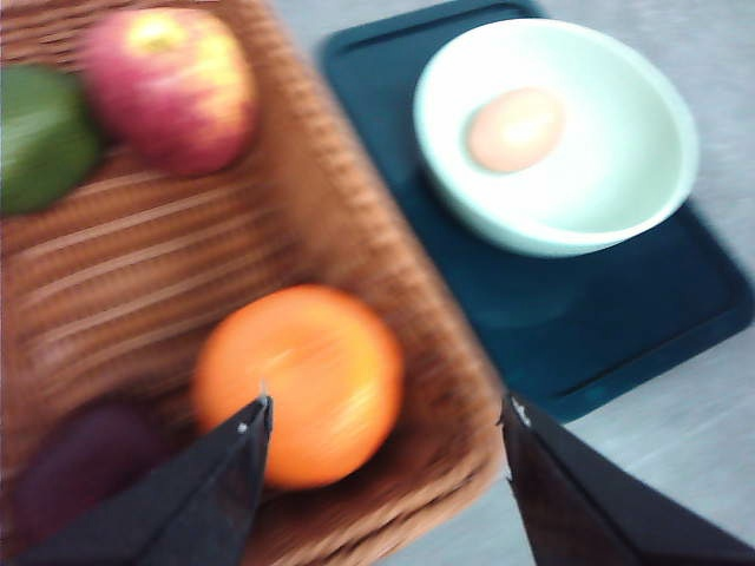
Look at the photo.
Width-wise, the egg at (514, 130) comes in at 0.06 m.
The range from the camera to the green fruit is 0.24 m.
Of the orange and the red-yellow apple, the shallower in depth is the orange.
